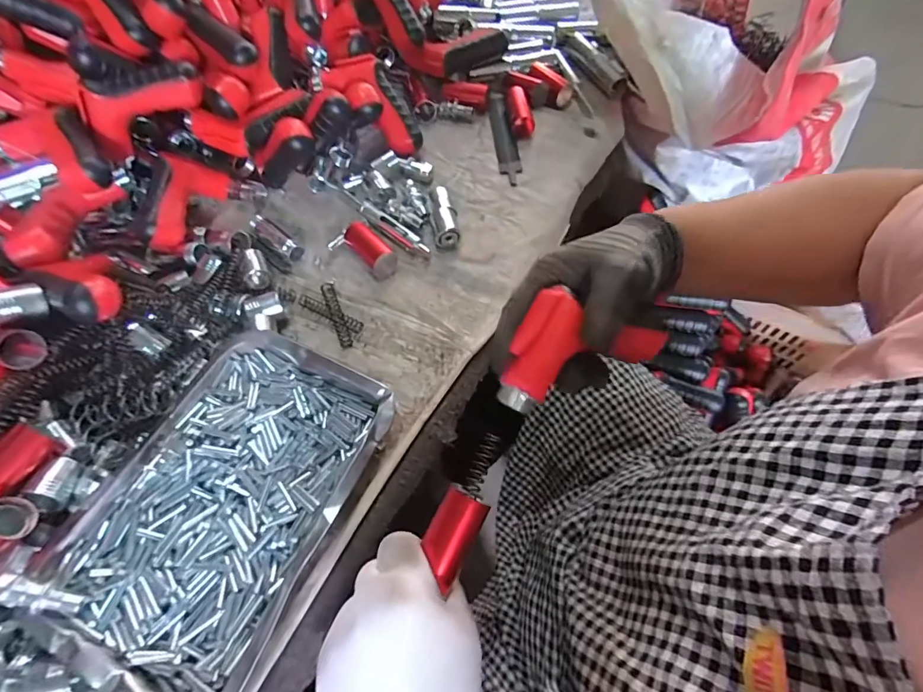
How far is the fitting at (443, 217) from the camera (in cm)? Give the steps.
Edge pixels: (437, 185), (449, 250)
Actual span ~ 7.2 cm
Span in pixels = sqrt((449 - 437)**2 + (250 - 185)**2) = 66 px
Focal length ~ 450 px
Distance = focal length * actual span / span in pixels = 450 * 7.2 / 66 = 49.1 cm
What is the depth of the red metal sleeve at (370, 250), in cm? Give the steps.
Edge pixels: (350, 224), (393, 274)
Actual span ~ 7.0 cm
Span in pixels = sqrt((393 - 350)**2 + (274 - 224)**2) = 66 px
Distance = focal length * actual span / span in pixels = 450 * 7.0 / 66 = 47.7 cm
